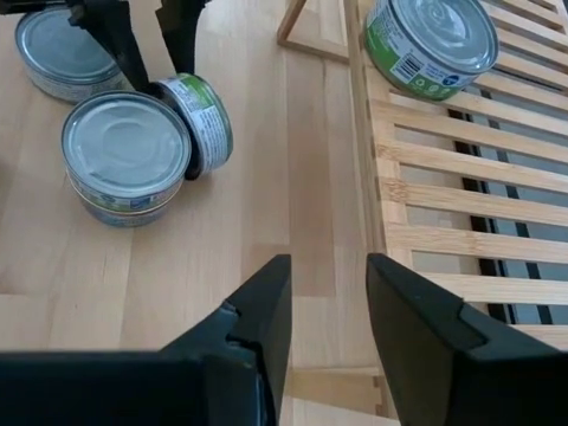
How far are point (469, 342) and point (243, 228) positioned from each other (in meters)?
0.310

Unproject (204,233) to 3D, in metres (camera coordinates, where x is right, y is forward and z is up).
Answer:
(-0.072, 0.348, -0.019)

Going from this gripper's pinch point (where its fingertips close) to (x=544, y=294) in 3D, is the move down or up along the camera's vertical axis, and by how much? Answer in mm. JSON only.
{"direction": "down", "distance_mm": 31}

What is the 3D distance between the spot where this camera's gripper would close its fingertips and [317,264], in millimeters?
273

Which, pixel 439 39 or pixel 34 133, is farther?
pixel 34 133

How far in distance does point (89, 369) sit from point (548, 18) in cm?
46.7

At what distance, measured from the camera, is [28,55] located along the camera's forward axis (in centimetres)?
31.2

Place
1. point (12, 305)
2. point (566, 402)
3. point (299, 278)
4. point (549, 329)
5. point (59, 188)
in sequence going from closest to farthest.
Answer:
1. point (566, 402)
2. point (549, 329)
3. point (12, 305)
4. point (59, 188)
5. point (299, 278)

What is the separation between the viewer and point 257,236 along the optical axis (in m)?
0.366

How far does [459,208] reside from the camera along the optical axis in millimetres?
238

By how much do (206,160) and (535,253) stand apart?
243 mm

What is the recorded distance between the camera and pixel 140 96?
0.287 meters

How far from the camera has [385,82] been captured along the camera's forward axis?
0.826 ft

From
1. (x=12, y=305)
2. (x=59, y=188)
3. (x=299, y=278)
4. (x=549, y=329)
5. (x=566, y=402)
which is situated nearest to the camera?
(x=566, y=402)

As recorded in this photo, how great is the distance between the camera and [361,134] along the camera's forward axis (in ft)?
0.790

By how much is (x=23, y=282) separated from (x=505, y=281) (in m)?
0.332

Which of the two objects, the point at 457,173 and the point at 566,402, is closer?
the point at 566,402

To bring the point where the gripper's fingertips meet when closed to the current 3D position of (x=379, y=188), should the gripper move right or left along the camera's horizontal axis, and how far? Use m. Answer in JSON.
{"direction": "right", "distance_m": 0.043}

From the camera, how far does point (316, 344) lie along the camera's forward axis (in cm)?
35.0

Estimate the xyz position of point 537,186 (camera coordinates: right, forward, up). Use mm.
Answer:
(181, 273, 19)

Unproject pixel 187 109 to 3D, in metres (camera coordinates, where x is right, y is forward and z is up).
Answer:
(-0.072, 0.290, 0.078)

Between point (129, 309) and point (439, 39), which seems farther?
point (129, 309)

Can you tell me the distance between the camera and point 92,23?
27.2 cm

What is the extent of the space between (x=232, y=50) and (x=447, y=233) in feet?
1.065

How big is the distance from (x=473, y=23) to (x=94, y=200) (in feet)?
0.930

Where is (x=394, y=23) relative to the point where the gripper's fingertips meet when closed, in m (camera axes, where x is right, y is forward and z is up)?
(0.055, 0.121, 0.133)

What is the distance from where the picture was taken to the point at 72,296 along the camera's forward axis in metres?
0.294
